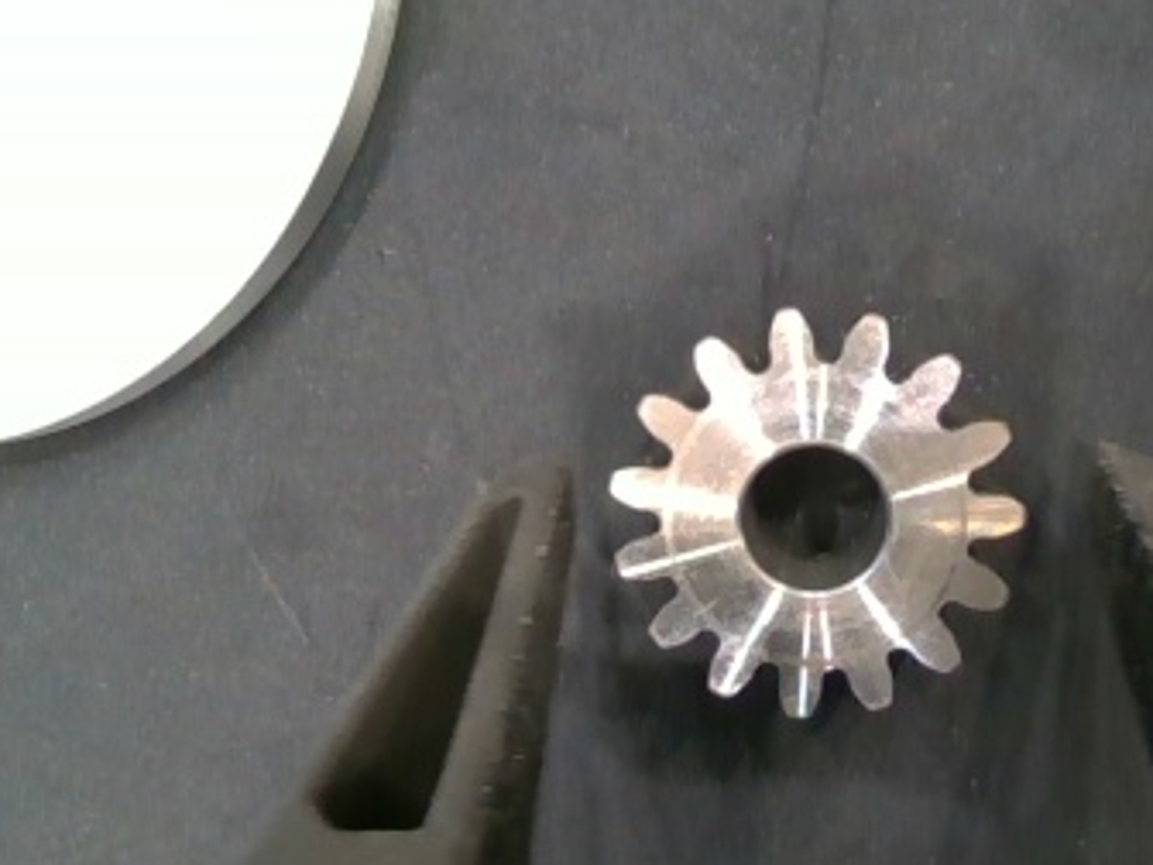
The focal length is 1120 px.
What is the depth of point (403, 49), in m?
0.133
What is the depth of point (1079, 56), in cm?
12.6
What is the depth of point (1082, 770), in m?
0.140
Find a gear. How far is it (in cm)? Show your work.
Position in the image: (814, 502)
Edge pixels: (677, 585), (987, 422)
Size in pixels = √((987 − 677)² + (585 − 422)²) = 350 px
Actual size ≈ 3.5 cm
Depth = focal length × actual size ÷ size in pixels = 1120 × 3.5 ÷ 350 = 11.2 cm
